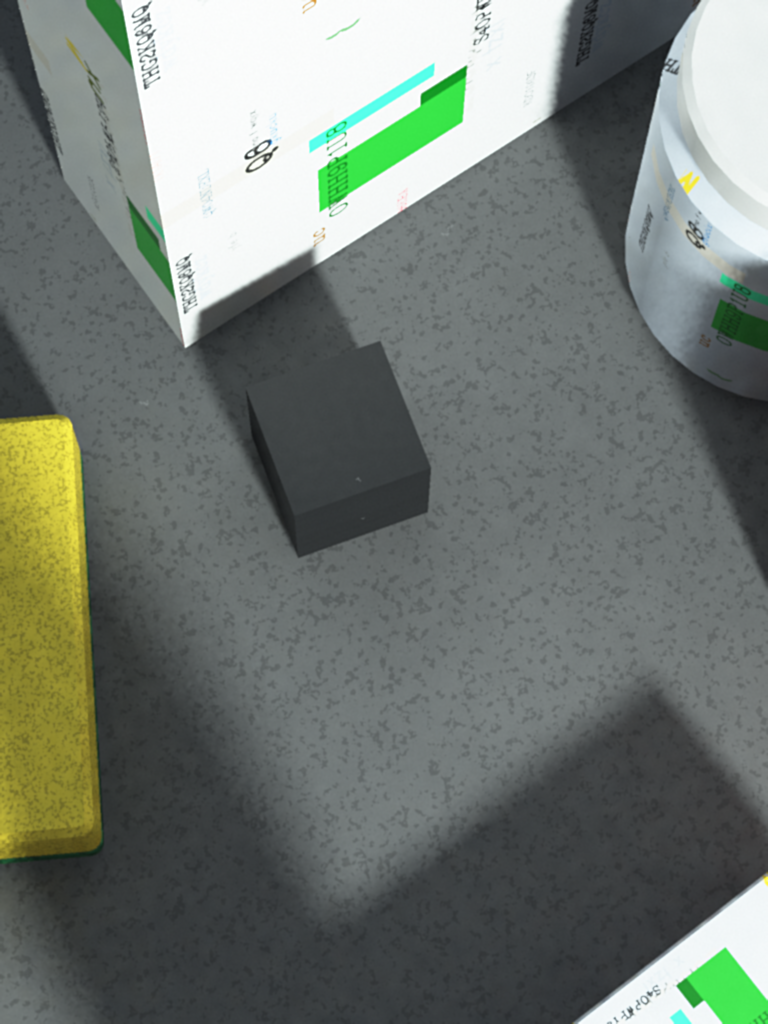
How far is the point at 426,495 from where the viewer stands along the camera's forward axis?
0.657 metres

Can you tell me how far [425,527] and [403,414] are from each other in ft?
0.134

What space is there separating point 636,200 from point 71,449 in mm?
157

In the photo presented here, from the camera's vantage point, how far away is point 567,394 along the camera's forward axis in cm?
68.1

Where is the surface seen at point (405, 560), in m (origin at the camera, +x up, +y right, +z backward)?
(-0.013, 0.006, -0.667)

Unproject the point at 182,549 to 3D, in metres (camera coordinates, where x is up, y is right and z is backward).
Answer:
(-0.010, -0.052, -0.668)

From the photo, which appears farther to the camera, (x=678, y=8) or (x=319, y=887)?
(x=678, y=8)

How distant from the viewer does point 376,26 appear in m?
0.589

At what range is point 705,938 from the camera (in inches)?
23.57

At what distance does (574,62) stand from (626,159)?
0.111ft

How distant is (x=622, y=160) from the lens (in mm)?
702

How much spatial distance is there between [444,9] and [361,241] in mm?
103

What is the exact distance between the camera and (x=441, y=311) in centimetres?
68.8

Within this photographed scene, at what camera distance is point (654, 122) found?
619 mm

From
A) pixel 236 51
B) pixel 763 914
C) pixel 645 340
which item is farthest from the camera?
pixel 645 340

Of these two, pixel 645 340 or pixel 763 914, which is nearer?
pixel 763 914

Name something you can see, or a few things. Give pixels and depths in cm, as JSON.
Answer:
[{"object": "cube", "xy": [339, 449], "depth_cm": 63.8}]

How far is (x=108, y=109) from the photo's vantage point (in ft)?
1.918
